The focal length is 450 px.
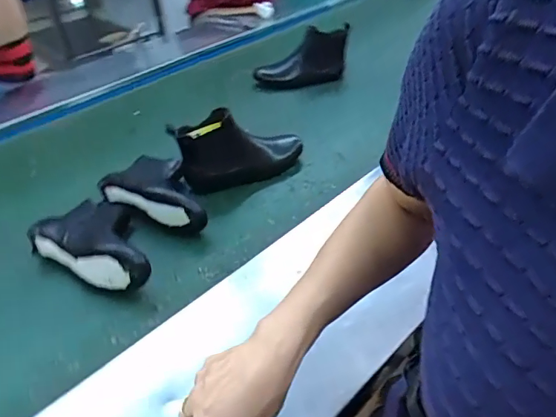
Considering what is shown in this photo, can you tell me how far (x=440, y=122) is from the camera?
0.24m

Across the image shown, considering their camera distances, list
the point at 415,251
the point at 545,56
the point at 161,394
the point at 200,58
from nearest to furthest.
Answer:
the point at 545,56 → the point at 415,251 → the point at 161,394 → the point at 200,58

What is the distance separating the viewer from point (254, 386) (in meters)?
0.35

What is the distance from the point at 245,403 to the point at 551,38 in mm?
306

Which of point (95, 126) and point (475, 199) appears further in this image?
point (95, 126)

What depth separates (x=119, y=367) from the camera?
521 millimetres

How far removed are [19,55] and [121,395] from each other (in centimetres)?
104.4

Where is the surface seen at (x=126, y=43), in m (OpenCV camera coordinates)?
(-0.660, -0.719, 1.913)

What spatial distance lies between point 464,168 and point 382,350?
384 mm

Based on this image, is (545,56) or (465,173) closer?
(545,56)

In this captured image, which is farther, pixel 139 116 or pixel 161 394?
pixel 139 116

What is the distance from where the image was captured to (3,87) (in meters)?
1.23

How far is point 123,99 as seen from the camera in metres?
1.08

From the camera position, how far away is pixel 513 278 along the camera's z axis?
203mm

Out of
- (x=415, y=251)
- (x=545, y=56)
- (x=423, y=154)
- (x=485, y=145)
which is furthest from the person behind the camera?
(x=415, y=251)

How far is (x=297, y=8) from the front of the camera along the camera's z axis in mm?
1613

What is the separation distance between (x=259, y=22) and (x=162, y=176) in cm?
82.6

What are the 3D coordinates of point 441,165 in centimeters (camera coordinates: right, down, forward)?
(8.2, -2.2, 23.4)

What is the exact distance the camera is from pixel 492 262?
0.686 ft

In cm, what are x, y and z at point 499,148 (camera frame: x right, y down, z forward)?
(9.8, -2.7, 20.8)

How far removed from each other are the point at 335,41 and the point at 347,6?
20.14 inches

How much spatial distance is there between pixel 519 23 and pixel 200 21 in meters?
1.58

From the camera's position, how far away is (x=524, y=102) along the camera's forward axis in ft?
0.65
